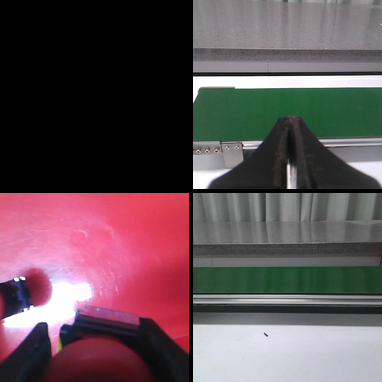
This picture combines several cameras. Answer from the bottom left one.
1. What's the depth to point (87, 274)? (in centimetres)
27.1 cm from the camera.
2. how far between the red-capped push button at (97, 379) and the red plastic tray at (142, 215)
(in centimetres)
~20.3 cm
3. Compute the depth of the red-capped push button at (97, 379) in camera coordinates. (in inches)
The depth is 3.5 in.
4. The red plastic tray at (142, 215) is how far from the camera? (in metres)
Around 0.264 m.
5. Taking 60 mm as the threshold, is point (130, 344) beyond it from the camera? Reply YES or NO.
YES.
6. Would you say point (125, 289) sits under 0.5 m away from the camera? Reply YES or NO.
YES.
